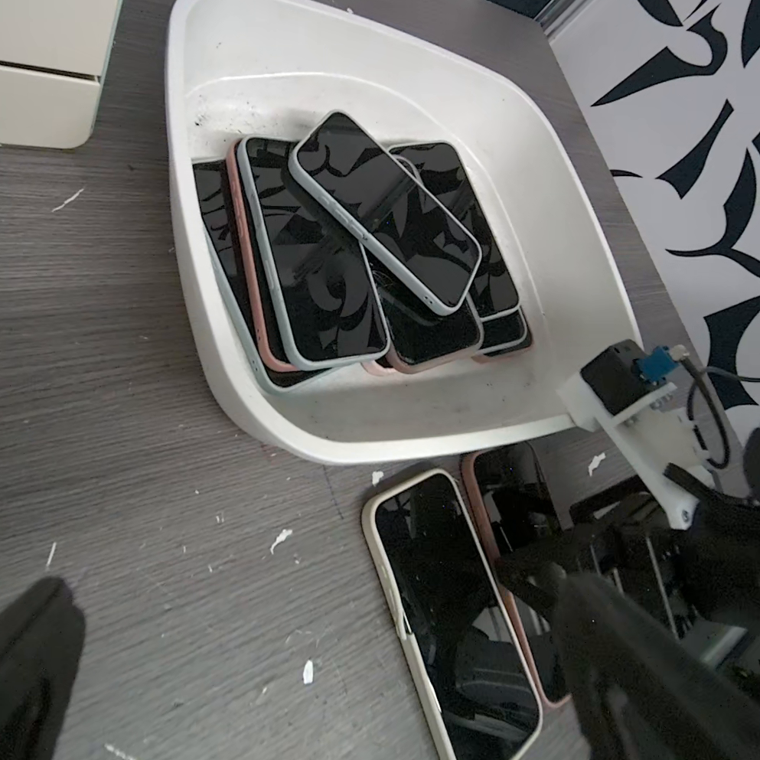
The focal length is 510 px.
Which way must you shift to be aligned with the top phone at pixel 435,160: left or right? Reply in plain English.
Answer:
Right, that's it.
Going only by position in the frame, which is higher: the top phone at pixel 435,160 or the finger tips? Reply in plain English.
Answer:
The top phone at pixel 435,160 is higher in the frame.
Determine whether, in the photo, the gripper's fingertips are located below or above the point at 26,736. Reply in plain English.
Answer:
The gripper's fingertips appear above the point at 26,736 in the photo.
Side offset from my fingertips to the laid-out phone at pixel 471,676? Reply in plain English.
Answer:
Roughly 0.094 m right for the laid-out phone at pixel 471,676.
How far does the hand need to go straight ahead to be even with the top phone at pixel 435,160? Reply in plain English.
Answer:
0.373 m from the fingertips.
